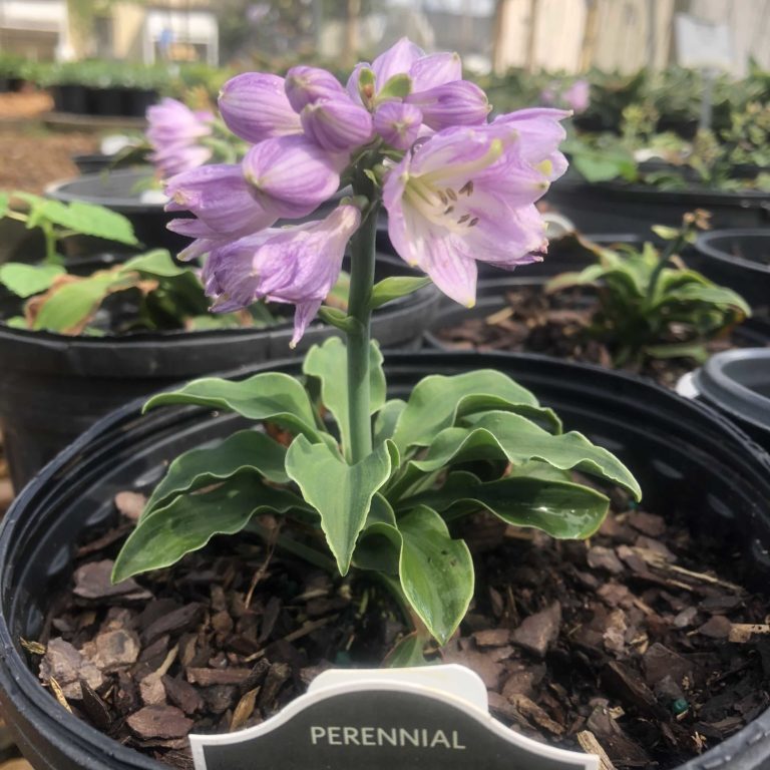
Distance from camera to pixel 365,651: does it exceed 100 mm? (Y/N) Y
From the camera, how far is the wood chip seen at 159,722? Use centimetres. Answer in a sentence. The wood chip seen at 159,722 appears at a camera distance of 23.2 cm.
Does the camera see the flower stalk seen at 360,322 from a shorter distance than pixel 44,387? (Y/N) Y
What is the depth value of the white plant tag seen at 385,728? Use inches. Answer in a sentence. The distance between the lens and the white plant tag seen at 385,728 is 8.0 in.
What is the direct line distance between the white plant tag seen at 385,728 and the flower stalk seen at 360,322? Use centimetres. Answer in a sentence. Measured in 3D, the distance from the white plant tag seen at 385,728 to the flower stalk seen at 360,322 is 7.9 cm.
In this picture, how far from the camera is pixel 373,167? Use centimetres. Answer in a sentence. Pixel 373,167 sits 21.9 cm from the camera.
